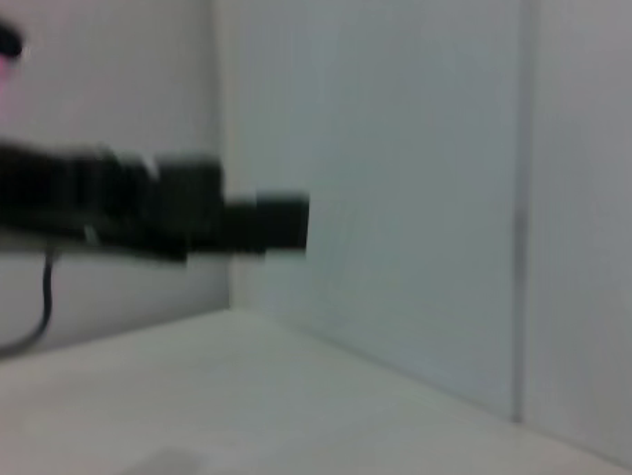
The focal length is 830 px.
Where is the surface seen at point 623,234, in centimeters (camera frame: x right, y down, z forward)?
(17.8, -0.2, 48.8)

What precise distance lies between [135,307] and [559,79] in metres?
0.452

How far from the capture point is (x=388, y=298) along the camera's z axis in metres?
0.646

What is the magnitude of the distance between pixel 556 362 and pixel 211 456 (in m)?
0.227

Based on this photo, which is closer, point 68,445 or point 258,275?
point 68,445

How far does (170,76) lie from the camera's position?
2.657 feet

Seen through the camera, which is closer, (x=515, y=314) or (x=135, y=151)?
(x=515, y=314)

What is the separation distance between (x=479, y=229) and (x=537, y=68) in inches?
4.43

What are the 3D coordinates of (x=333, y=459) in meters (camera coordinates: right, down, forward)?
(0.011, 0.136, 0.509)

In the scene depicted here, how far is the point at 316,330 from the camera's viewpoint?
28.38 inches

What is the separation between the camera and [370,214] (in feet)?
2.137

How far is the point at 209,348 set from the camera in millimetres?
692

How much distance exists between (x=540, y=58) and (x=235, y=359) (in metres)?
0.325

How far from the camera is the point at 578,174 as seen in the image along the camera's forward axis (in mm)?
505

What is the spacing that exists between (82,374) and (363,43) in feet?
1.101

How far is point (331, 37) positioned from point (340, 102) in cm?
5.3

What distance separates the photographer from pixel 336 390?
60.7 centimetres

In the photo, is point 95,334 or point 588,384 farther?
point 95,334

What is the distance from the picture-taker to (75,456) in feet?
1.700

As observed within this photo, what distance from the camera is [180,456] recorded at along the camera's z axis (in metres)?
0.516

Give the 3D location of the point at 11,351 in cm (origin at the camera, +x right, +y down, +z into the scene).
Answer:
(-26.4, 9.9, 72.9)
